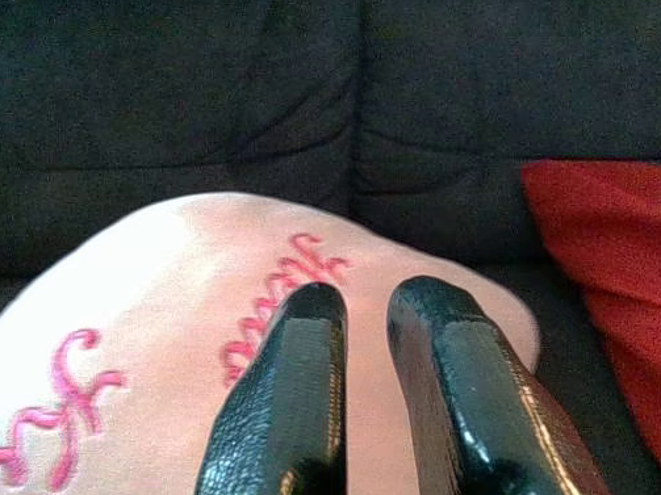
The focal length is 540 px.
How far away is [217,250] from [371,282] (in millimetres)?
102

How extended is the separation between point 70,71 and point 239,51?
16.9 cm

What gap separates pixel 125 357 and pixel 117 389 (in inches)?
0.73

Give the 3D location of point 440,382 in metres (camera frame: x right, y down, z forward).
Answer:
(0.014, 0.017, 0.065)

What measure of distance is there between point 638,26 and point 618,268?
0.852ft

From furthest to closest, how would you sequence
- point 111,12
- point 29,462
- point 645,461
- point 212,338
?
point 111,12
point 645,461
point 212,338
point 29,462

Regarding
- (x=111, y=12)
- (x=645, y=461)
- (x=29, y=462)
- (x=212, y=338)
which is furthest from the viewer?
(x=111, y=12)

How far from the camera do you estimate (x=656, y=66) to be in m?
0.539

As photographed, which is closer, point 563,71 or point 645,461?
point 645,461

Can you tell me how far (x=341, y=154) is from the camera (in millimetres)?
585

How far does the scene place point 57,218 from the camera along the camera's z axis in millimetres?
568

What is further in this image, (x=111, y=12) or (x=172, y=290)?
(x=111, y=12)

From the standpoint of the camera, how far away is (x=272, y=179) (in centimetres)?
57.6

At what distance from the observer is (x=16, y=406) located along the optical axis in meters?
0.246

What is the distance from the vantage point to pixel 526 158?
56.4 cm

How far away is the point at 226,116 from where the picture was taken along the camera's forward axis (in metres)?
0.554

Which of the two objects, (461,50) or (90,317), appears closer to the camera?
(90,317)

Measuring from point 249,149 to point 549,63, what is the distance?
1.058ft

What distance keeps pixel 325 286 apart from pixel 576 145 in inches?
21.55

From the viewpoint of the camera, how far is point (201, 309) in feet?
0.953

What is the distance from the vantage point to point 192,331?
27.6cm

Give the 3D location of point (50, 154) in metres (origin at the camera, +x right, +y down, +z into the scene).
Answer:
(-0.290, -0.097, 0.549)

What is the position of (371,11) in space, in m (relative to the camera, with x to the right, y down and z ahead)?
(0.042, -0.243, 0.548)
